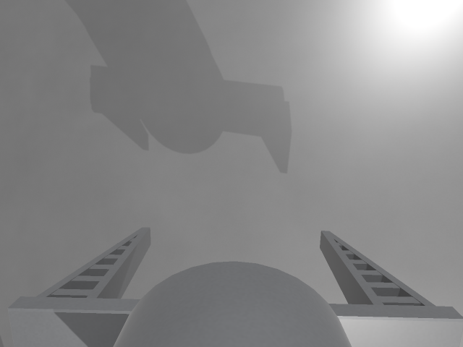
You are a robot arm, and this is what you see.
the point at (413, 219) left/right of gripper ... Right
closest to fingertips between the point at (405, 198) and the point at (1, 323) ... The point at (405, 198)
